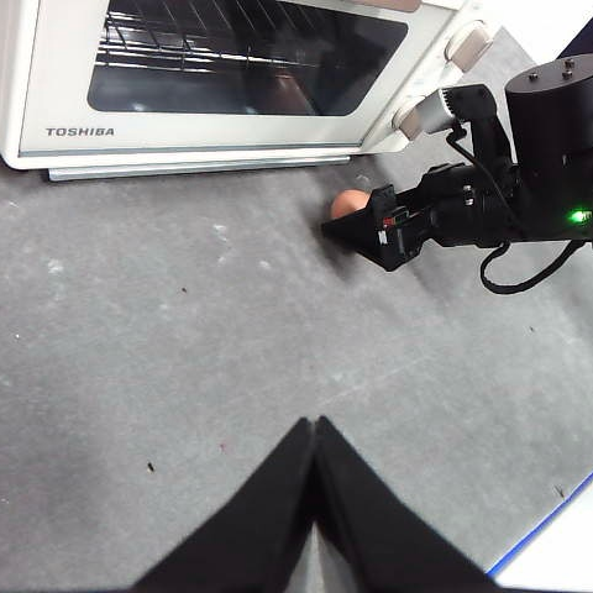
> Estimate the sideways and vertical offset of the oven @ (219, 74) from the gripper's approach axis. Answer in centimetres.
Left: 6.3 cm, up: 7.9 cm.
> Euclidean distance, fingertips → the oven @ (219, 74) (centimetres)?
30.5 cm.
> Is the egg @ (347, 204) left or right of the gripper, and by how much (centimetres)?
Right: 2.7 cm.
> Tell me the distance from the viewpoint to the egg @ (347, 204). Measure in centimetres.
48.0 cm.
